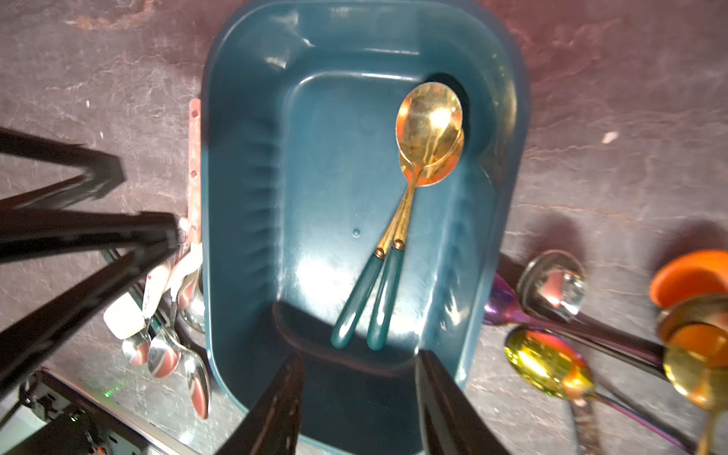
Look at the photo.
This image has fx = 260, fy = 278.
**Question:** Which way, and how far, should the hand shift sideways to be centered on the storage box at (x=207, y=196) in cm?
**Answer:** It's 10.0 cm left.

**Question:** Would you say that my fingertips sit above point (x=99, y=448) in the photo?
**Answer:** Yes.

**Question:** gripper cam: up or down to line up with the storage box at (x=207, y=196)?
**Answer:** Camera frame says up.

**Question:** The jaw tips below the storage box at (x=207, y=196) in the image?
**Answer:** Yes.

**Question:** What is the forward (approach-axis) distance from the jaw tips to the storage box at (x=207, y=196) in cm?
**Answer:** Something like 9.2 cm.

